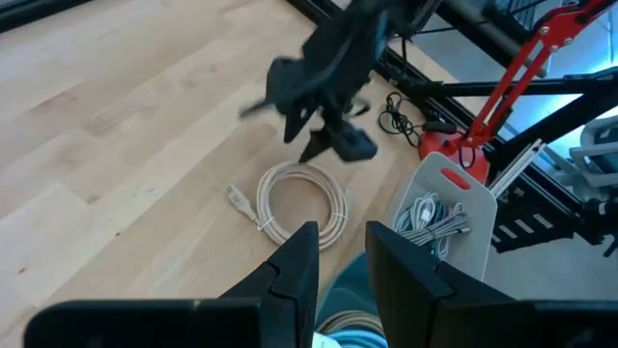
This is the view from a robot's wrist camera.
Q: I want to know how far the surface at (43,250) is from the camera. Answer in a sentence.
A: Along the camera's viewing axis, the surface at (43,250) is 31.8 cm out.
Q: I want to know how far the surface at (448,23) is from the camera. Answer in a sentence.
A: Along the camera's viewing axis, the surface at (448,23) is 84.3 cm out.
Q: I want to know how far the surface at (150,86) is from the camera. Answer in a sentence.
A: Along the camera's viewing axis, the surface at (150,86) is 44.9 cm out.
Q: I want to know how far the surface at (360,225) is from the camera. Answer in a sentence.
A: Along the camera's viewing axis, the surface at (360,225) is 47.7 cm out.
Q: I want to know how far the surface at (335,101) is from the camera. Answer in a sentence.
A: Along the camera's viewing axis, the surface at (335,101) is 35.0 cm out.
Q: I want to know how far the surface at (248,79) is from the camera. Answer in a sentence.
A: Along the camera's viewing axis, the surface at (248,79) is 52.3 cm out.
